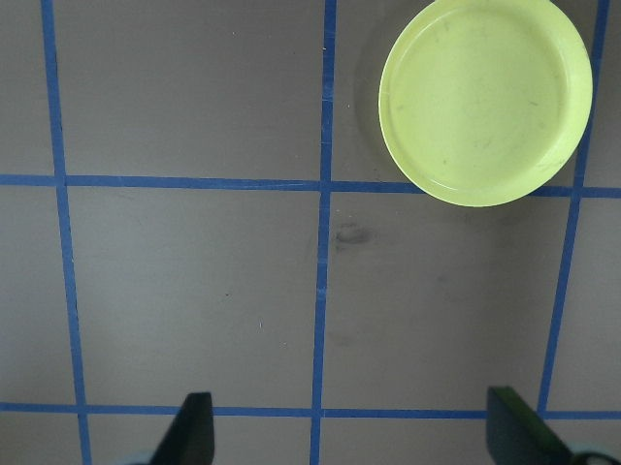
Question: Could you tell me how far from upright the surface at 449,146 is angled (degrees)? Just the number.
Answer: 89

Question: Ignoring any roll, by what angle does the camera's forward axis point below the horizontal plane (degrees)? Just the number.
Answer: 77

